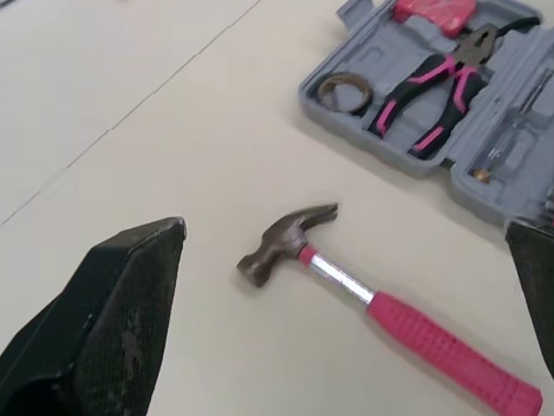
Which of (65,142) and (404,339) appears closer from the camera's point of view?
(404,339)

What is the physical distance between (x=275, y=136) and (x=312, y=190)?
54 millimetres

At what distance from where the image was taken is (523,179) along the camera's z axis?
30.0 cm

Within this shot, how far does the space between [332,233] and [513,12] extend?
0.254m

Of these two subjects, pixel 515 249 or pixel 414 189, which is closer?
pixel 515 249

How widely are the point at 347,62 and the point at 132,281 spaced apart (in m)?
0.324

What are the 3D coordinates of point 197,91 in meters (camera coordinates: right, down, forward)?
(-0.062, -0.093, 0.371)

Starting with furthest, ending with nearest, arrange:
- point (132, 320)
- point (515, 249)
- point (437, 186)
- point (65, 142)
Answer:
point (65, 142)
point (437, 186)
point (515, 249)
point (132, 320)

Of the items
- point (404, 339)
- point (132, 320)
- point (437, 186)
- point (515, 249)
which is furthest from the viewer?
point (437, 186)

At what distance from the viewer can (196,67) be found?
15.11 inches

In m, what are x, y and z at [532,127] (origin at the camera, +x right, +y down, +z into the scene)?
(0.184, -0.058, 0.318)

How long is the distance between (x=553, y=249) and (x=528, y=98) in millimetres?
294

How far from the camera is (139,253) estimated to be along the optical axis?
78 mm

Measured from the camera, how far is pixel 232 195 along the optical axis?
32.0 cm

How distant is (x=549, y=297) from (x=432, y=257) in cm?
20.9

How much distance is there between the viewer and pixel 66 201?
13.11 inches

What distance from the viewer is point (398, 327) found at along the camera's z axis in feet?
0.839

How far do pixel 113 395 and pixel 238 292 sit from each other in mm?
219

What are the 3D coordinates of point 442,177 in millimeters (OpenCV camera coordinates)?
(114, -21, 311)

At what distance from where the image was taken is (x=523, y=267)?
0.093 meters

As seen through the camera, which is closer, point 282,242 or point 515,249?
point 515,249

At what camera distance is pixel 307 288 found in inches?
11.16

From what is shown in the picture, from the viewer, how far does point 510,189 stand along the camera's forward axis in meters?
0.297
